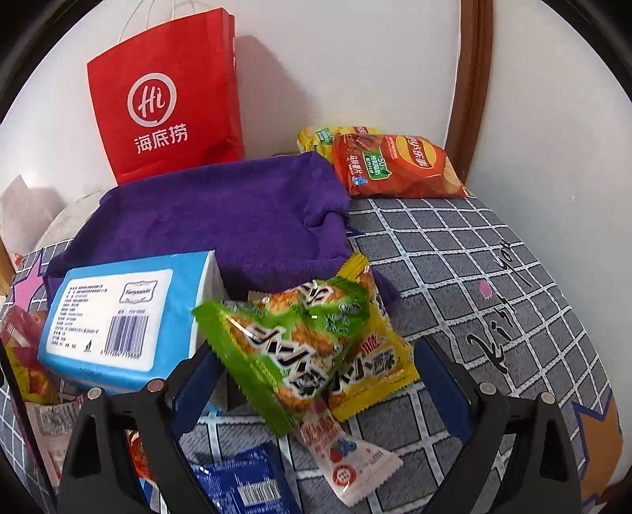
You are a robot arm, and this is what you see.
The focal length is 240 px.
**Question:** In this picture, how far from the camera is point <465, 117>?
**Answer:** About 15.6 inches.

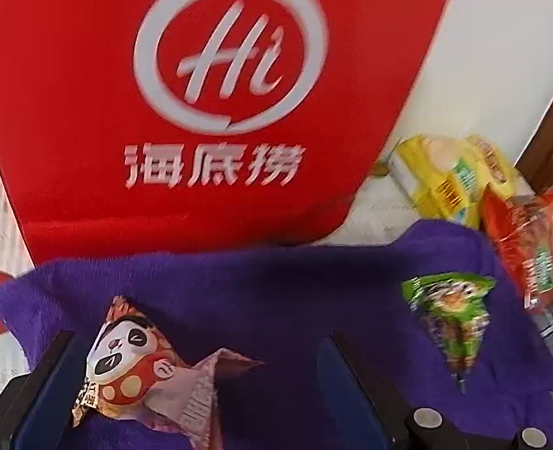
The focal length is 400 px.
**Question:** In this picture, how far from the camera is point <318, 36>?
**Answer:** About 6.4 inches.

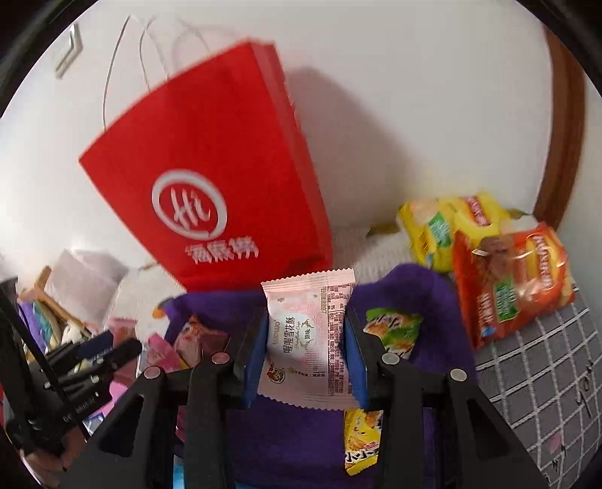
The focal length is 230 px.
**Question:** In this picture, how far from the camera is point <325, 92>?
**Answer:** About 8.8 inches.

